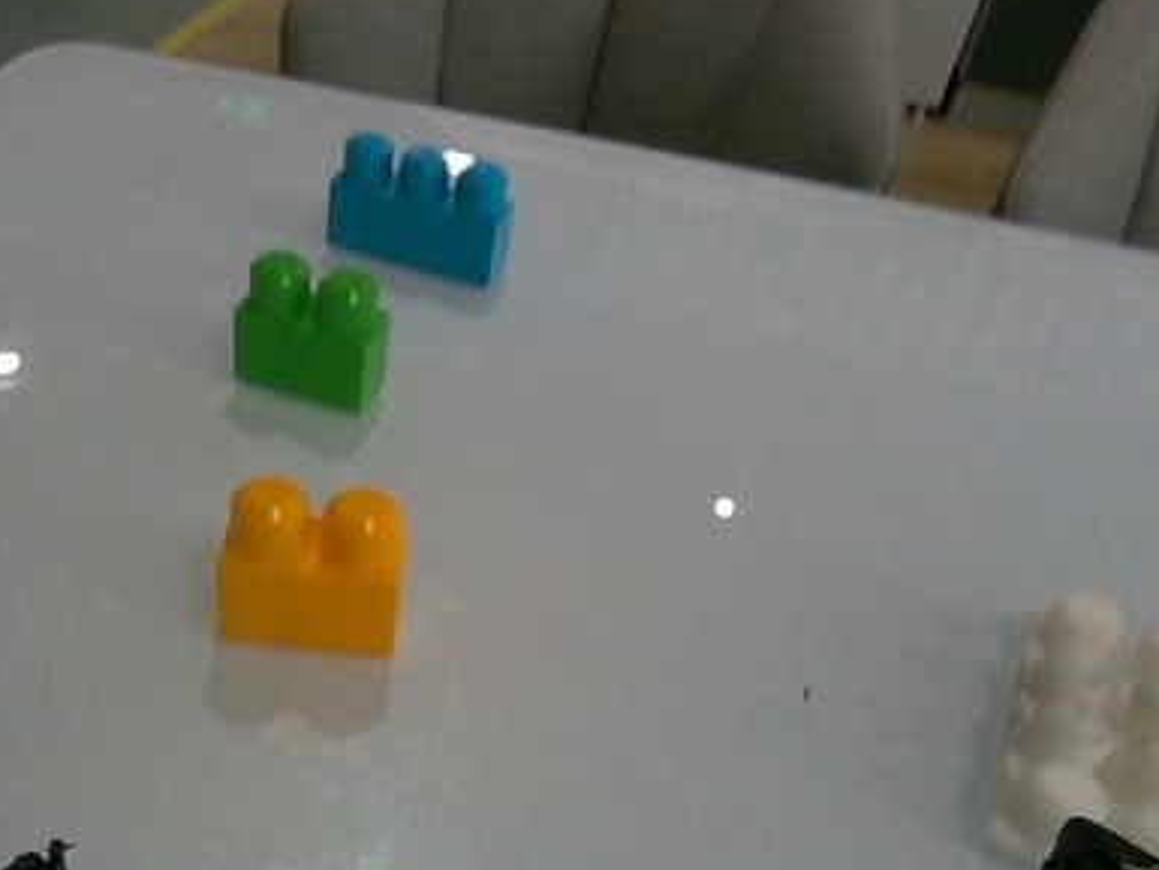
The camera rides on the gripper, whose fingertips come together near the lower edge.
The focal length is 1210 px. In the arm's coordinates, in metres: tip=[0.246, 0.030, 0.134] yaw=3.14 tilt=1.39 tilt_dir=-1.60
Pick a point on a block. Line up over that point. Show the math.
Block: at (308, 579)
Where the gripper would land: below the picture
Gap right in the picture: about -0.020 m
Gap up in the picture: about 0.247 m
Picture right, in the arm's axes = (cos(yaw), sin(yaw)) = (cos(3.14), sin(3.14)) = (-1.000, 0.002)
Picture up, in the arm's axes = (-sin(yaw), cos(yaw)) = (-0.002, -1.000)
Move = gap right * picture right + gap up * picture up = -0.020 * (-1.000, 0.002) + 0.247 * (-0.002, -1.000) = (0.020, -0.247) m
Target = tip + move = (0.246, 0.030) + (0.020, -0.247) = (0.266, -0.217) m
Distance to move = sqrt(0.020^2 + (-0.247)^2) = 0.248 m
Lined up to begin with (within 0.02 m)? 0.248 >= 0.02, so no
